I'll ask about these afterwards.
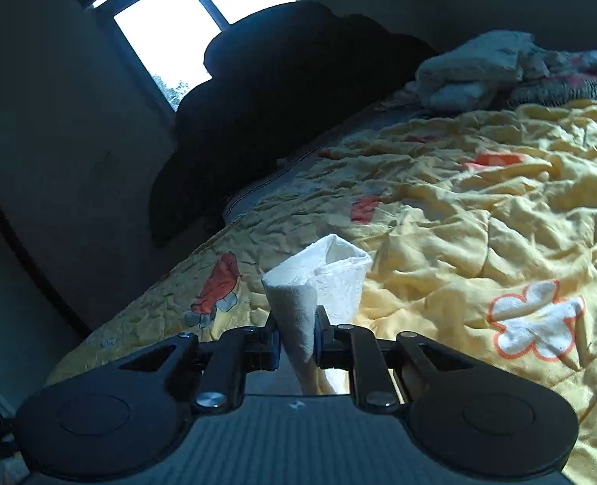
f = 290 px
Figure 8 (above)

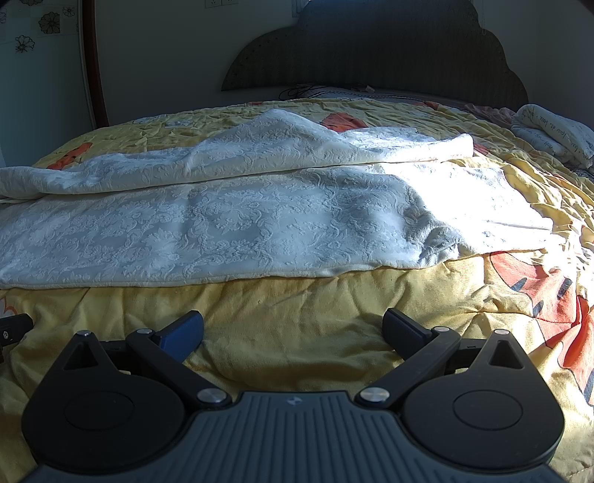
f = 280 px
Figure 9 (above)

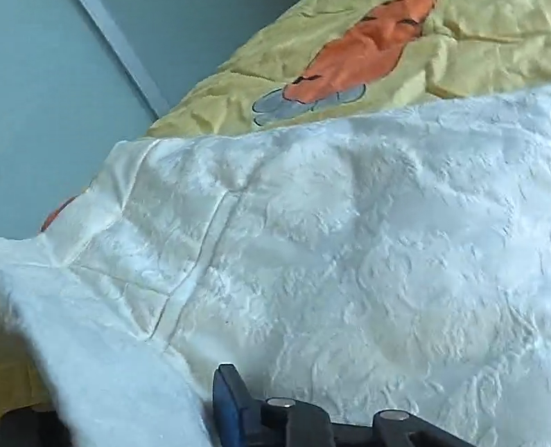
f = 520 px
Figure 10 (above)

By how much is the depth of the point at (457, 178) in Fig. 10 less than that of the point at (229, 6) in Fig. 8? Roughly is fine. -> 104 centimeters.
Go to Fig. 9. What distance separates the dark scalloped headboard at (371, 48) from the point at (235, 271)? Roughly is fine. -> Approx. 152 centimeters.
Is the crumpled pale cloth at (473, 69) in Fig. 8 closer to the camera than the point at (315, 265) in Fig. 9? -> Nope.
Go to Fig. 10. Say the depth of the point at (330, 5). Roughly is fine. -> Approx. 52 centimeters.
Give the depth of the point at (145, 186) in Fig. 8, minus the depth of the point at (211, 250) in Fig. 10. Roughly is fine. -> 111 centimeters.
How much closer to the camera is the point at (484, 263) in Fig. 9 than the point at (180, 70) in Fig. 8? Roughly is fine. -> 108 centimeters.
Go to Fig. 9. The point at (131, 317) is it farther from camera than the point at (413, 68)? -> Nope.
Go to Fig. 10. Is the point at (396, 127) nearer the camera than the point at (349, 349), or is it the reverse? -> The point at (349, 349).
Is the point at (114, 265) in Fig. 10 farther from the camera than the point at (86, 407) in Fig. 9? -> Yep.
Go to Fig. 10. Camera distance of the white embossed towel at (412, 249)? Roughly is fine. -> Approx. 16 centimeters.
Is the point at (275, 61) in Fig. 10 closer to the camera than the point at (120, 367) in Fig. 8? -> Nope.
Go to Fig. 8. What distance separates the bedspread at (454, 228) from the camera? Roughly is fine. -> Approx. 22 centimeters.
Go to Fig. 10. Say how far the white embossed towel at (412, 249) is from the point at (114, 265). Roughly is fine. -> Approx. 13 centimeters.
